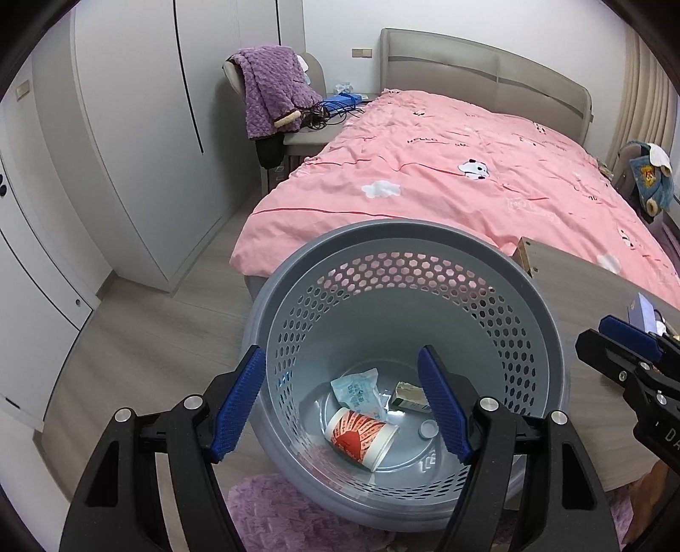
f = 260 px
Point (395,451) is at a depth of 0.33 m.
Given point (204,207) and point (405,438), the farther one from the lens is point (204,207).
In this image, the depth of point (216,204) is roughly 1.23 m.
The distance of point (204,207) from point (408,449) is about 1.32 m.
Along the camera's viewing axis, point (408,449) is 0.33 m out.
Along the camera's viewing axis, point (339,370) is 0.38 m out.
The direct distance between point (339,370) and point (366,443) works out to 0.12 m.
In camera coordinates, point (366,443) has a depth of 0.29 m.
